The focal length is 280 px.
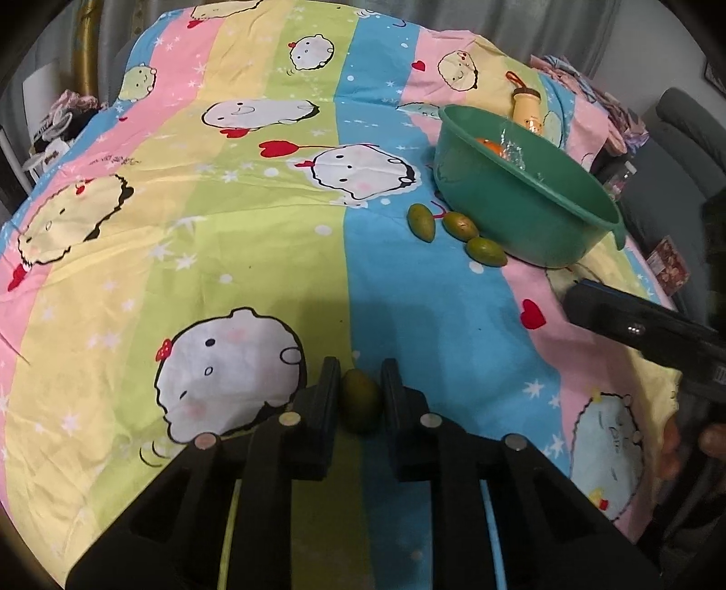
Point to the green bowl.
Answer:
[522, 159]

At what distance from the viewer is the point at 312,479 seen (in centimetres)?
6.5

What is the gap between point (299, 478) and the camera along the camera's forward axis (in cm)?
6.7

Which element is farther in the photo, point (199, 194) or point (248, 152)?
point (248, 152)

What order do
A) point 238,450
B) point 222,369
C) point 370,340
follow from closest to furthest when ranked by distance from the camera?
point 238,450, point 222,369, point 370,340

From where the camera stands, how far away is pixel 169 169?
19.3 centimetres

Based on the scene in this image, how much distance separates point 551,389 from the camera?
0.419 ft

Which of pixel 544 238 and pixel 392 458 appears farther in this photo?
pixel 544 238

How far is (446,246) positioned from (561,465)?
168mm

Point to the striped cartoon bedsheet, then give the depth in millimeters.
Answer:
(226, 227), 164 millimeters

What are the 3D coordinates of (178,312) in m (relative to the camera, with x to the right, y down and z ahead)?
(-0.099, 0.008, 0.124)

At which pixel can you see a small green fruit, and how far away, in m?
(360, 400), 0.106 m

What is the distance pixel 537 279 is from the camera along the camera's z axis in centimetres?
19.6

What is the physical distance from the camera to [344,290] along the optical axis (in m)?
0.154

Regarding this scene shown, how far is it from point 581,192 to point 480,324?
0.241 metres

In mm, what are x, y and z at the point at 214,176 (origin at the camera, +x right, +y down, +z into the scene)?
(-127, -102, 196)

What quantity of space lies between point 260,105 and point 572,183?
432mm

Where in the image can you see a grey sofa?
(689,136)

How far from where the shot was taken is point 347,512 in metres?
0.086

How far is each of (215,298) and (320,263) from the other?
64 millimetres

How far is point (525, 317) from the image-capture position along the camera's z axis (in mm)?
170
